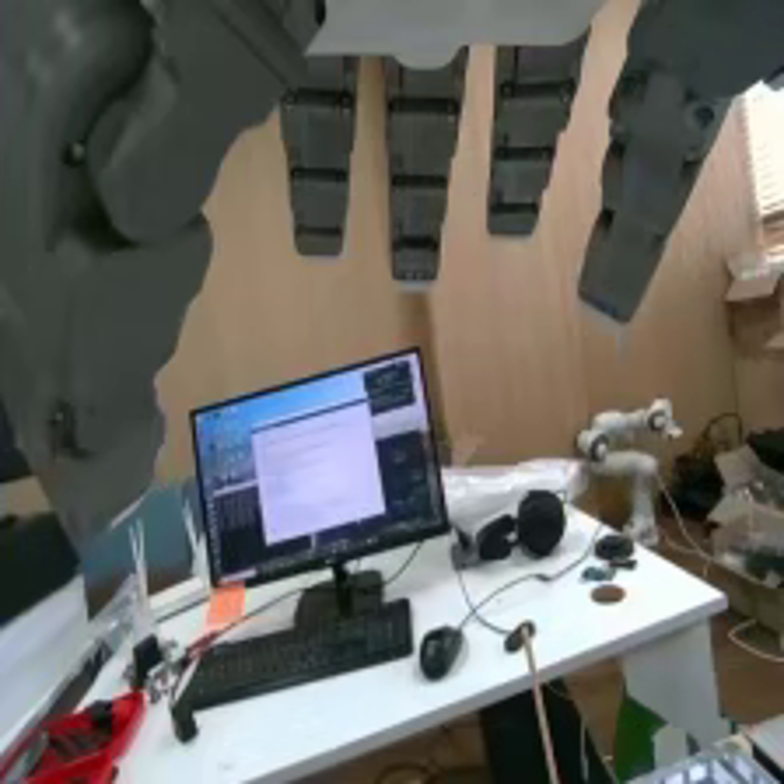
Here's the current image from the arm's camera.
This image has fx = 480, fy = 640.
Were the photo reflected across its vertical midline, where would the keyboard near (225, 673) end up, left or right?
right
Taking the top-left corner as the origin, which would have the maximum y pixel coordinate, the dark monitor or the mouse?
the mouse
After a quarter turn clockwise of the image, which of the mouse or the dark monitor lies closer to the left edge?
the mouse
